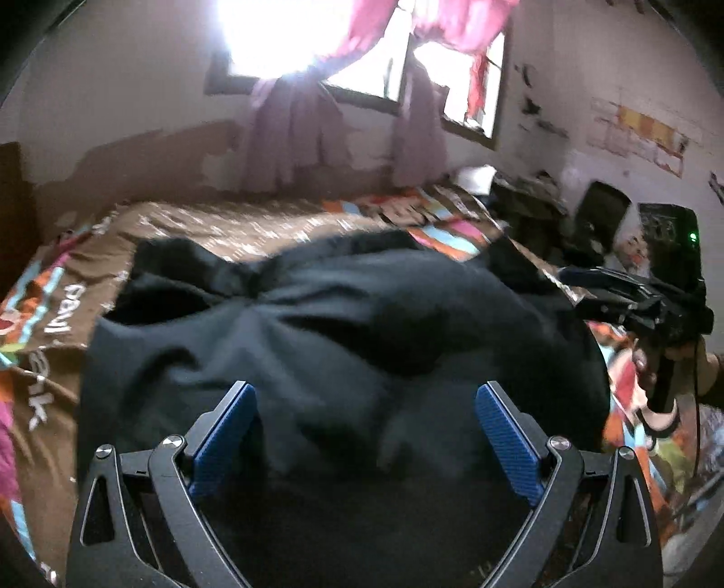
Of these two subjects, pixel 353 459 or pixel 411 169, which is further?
pixel 411 169

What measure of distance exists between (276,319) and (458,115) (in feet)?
5.872

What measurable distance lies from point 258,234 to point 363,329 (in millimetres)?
491

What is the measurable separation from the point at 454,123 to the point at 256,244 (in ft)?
4.655

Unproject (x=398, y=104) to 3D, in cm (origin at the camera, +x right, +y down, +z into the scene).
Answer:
(16.7, -97.2, 108.1)

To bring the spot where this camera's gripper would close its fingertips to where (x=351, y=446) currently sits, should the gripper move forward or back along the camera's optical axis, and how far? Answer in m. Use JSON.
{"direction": "back", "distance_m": 0.025}

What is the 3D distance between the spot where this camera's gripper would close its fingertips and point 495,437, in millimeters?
67

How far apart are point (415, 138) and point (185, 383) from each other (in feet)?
4.544

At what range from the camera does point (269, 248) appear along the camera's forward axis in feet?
1.649

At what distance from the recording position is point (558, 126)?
1.577 meters

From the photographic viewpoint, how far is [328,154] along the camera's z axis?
39.38 inches

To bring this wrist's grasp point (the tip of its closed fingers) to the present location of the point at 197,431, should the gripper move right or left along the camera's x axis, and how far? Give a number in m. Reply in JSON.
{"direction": "left", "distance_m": 0.053}

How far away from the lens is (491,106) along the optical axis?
1.364 meters

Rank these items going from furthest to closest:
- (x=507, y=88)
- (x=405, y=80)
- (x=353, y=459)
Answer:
(x=507, y=88) → (x=405, y=80) → (x=353, y=459)

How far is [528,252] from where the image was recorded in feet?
3.464

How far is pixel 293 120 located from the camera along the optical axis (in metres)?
0.833

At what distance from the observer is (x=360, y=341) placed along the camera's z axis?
14.4cm

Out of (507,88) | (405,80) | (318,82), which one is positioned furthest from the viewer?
(507,88)

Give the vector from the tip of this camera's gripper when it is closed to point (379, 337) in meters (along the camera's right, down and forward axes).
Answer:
(0.008, -0.018, 0.014)

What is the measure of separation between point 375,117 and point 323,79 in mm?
309

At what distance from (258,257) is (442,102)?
136.6 cm

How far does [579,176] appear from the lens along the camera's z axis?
1702 mm

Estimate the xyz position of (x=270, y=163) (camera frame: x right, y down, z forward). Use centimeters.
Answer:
(-34.1, -51.5, 87.2)

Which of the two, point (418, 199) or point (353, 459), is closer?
point (353, 459)

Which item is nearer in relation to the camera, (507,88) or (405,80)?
(405,80)

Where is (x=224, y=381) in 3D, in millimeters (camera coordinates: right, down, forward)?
(-66, 36, 116)

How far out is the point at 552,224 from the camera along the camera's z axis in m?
1.568
